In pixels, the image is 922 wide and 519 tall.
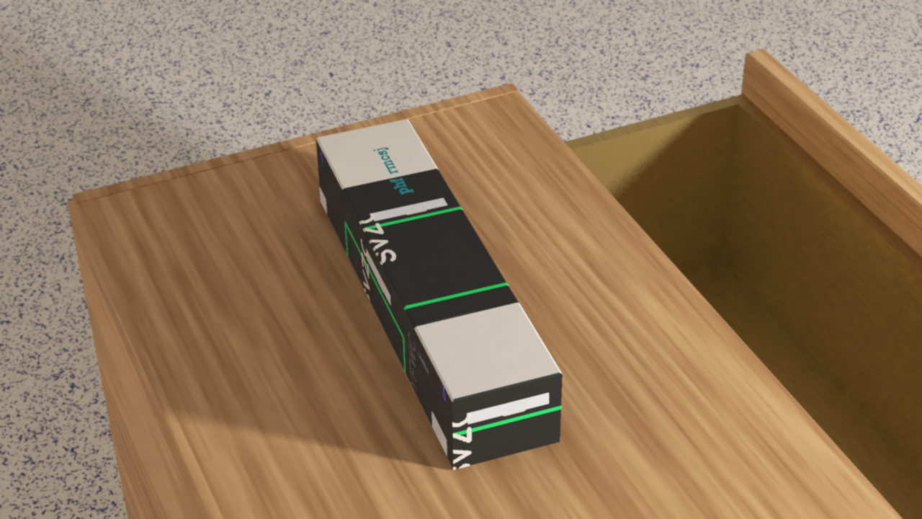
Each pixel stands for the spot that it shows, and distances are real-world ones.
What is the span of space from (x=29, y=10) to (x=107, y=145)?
9.87 inches

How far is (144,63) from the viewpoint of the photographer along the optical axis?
1.481 m

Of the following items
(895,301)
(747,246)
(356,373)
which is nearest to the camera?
(356,373)

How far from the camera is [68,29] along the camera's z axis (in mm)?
1529

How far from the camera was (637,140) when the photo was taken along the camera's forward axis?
35.97 inches

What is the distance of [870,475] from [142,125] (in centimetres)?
76.0

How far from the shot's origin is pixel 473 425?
647 mm

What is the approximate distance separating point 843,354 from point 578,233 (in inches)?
7.93

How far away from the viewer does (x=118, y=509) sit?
1058mm

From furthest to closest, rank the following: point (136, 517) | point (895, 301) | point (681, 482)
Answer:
point (136, 517) > point (895, 301) > point (681, 482)

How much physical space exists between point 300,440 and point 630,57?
0.873m

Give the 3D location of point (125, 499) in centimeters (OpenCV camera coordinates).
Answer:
(-18.5, 13.2, 92.2)

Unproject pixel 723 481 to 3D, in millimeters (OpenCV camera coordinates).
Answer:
(102, 86, 653)

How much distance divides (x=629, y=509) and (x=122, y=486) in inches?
14.71

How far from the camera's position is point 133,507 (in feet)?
2.935

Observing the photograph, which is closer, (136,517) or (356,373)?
(356,373)

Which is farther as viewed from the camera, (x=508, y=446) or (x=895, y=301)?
(x=895, y=301)

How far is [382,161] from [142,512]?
0.774ft

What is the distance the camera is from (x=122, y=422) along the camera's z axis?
0.836 meters

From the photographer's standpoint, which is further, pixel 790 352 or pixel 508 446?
pixel 790 352

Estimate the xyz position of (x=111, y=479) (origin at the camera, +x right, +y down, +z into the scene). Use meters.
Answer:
(-0.225, 0.142, 1.078)

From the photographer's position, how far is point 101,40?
1.512 metres

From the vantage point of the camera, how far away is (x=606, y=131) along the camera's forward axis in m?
0.910
